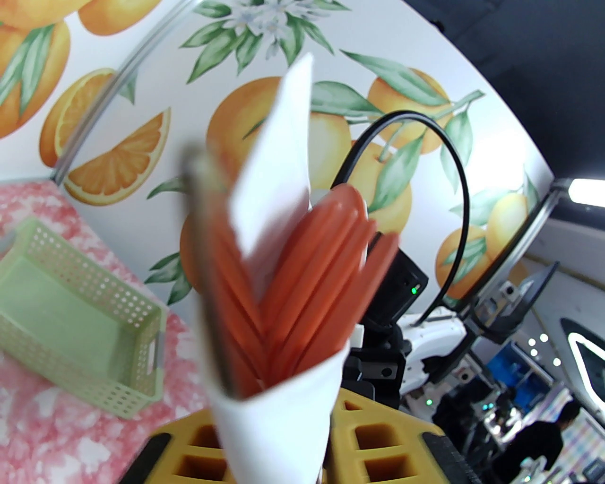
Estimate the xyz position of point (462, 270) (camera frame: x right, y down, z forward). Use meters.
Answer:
(0.409, 0.067, 0.701)

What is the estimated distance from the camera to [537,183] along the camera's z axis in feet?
2.144

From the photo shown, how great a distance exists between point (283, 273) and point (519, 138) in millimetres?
857

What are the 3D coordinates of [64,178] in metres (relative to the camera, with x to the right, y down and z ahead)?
(-0.617, -0.173, 0.665)

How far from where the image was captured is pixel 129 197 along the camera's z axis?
2.217 ft

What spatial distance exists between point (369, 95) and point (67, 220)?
2.376 feet

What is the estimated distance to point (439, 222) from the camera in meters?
0.680

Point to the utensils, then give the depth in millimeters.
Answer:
[308, 274], 76 millimeters

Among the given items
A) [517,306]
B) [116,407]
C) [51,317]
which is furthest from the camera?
[517,306]

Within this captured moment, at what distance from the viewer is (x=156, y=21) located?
0.552m

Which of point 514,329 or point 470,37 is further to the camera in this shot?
point 470,37

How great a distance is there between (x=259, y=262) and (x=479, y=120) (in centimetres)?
78.1

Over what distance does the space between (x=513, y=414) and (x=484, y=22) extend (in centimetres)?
398.3

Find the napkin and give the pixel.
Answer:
(278, 407)

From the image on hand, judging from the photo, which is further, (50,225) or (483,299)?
(483,299)

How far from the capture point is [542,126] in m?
2.488

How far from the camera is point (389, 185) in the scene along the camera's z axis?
0.667 m

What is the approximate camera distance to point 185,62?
0.615m

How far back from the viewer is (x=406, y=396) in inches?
48.56
